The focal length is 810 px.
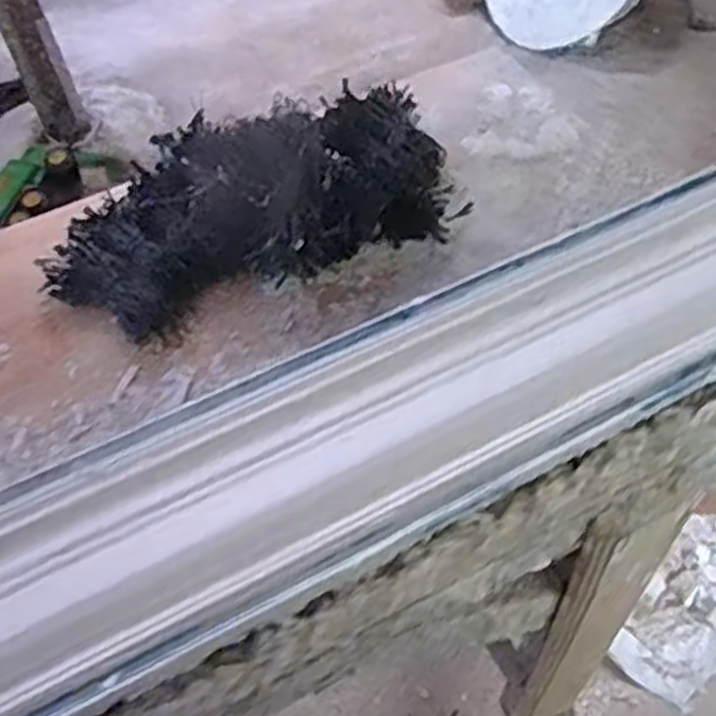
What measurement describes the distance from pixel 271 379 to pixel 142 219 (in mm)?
282

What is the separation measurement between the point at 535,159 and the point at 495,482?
1.497 feet

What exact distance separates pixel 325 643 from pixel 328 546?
0.078 metres

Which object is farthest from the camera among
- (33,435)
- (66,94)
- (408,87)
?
(66,94)

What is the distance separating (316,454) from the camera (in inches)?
26.12

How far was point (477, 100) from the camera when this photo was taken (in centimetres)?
101.2

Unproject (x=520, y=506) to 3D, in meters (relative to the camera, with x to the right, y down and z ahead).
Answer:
(0.135, 0.123, 0.676)

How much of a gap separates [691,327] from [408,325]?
9.83 inches

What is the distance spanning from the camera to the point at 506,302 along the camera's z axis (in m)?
0.748

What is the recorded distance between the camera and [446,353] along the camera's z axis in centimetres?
72.0

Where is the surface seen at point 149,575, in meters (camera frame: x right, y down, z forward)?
(-0.155, 0.162, 0.610)

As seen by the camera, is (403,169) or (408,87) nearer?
(403,169)

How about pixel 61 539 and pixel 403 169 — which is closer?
pixel 61 539

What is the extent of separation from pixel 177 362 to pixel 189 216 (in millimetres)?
160

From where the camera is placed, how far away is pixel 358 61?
259.5cm

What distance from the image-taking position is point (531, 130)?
3.226ft

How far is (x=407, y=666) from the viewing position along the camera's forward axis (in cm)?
137.3

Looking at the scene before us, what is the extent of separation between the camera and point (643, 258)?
773 mm

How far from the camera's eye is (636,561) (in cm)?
79.8

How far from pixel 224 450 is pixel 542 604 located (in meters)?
0.398

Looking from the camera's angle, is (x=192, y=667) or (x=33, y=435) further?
(x=33, y=435)

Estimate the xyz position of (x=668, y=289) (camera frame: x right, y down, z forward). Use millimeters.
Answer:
(286, -63, 743)

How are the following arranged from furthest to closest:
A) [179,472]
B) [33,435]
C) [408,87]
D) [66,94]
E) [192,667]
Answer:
[66,94] → [408,87] → [33,435] → [179,472] → [192,667]
